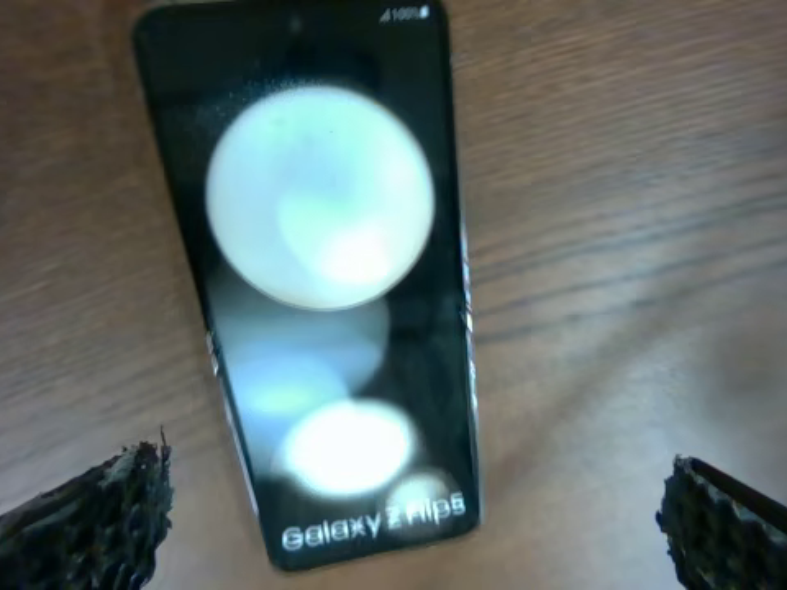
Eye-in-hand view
<question>Find the offset of the phone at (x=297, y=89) from the fingertip point, expressed in the gripper frame. (in cm) Count left and down and forward as positive.</question>
<answer>[+3.1, -6.0, +7.0]</answer>
